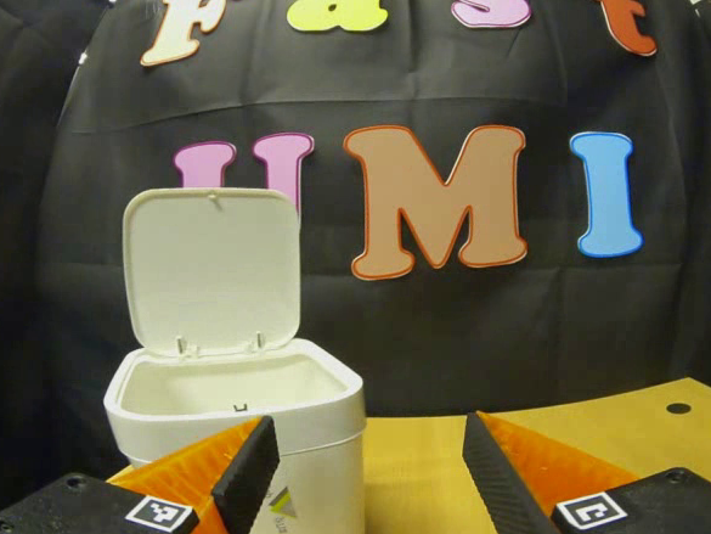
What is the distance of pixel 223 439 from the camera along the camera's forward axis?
0.417 ft

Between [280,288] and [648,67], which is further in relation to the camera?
[648,67]

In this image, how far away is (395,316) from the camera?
2.295 feet

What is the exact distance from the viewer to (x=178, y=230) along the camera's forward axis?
1.165 ft

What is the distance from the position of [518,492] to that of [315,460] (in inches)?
7.58

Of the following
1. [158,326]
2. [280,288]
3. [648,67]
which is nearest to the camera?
[158,326]

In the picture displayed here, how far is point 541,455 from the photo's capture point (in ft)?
0.339

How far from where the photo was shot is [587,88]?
0.577 meters

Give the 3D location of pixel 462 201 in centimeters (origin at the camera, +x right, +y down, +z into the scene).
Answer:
(18.8, -13.0, 64.9)

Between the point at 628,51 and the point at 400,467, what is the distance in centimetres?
99.8

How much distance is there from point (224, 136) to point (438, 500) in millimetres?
801

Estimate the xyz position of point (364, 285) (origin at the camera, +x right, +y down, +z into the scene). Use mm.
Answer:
(15, 38, 696)

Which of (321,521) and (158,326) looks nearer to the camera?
(321,521)

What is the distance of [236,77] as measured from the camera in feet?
2.261

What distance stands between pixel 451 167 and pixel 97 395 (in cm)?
104.3

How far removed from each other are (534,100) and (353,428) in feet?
2.248

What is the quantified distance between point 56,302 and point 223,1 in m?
0.965

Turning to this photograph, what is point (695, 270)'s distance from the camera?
0.552 meters

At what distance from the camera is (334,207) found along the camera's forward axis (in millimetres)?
683

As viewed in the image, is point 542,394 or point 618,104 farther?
point 542,394

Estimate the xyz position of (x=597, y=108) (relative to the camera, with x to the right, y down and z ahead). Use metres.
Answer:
(0.470, -0.340, 0.580)

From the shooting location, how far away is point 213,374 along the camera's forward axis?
0.385 m

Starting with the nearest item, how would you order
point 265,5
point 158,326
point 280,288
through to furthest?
point 158,326 < point 280,288 < point 265,5
